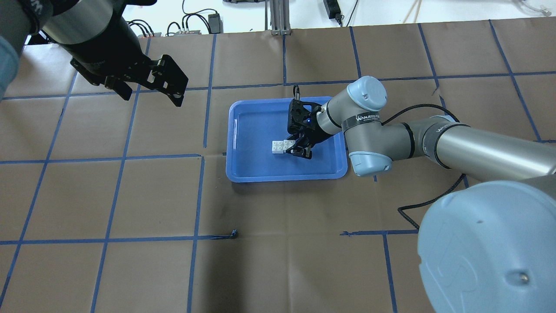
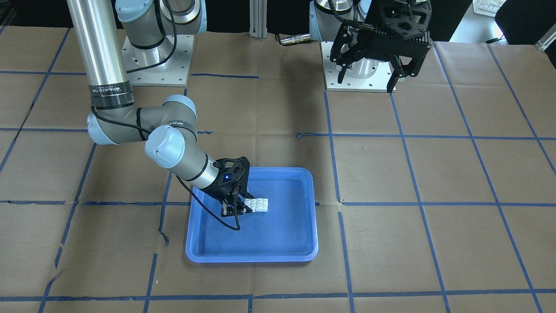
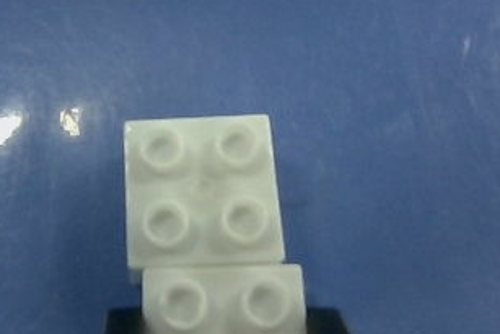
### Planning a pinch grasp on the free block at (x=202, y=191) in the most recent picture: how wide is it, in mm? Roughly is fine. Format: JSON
{"estimate_mm": 32}

